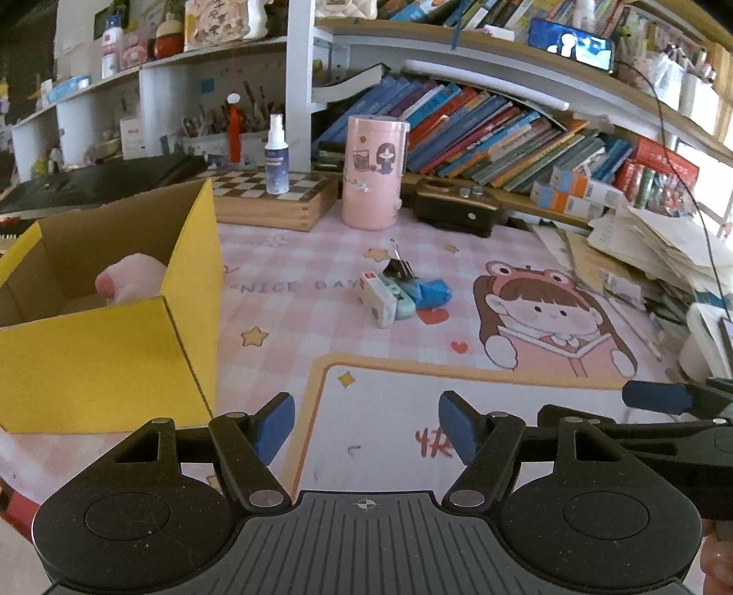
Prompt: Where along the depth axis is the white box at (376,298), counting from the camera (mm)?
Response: 318 mm

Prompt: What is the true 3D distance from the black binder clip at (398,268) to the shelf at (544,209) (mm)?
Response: 378 mm

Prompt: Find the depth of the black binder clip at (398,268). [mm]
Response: 361 mm

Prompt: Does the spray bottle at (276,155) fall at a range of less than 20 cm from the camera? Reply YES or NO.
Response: NO

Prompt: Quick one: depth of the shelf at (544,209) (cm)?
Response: 55 cm

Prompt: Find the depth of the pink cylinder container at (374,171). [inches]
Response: 17 in

